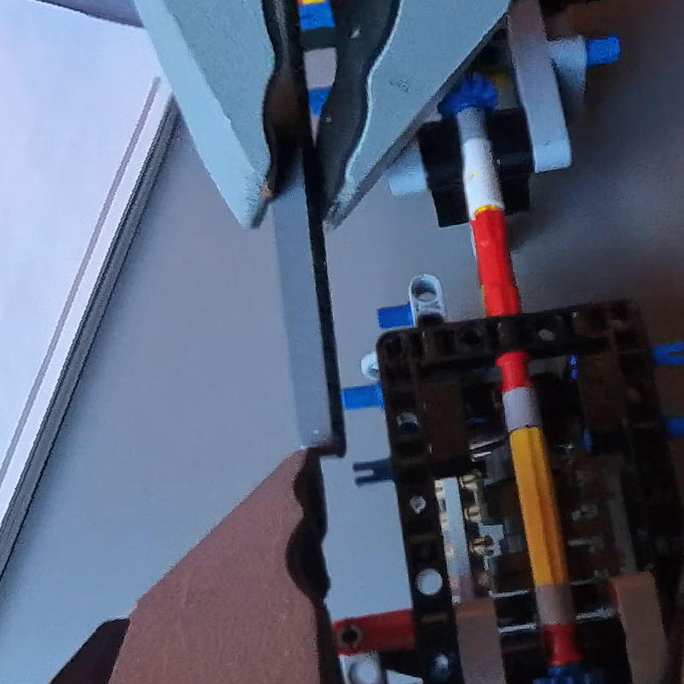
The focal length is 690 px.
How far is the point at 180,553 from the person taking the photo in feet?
0.683

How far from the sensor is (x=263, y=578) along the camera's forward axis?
0.096 metres

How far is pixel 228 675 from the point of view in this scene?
79 millimetres

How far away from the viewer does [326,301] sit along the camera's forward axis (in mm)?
159

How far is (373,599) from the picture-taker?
0.184m

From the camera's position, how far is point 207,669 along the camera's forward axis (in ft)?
0.265
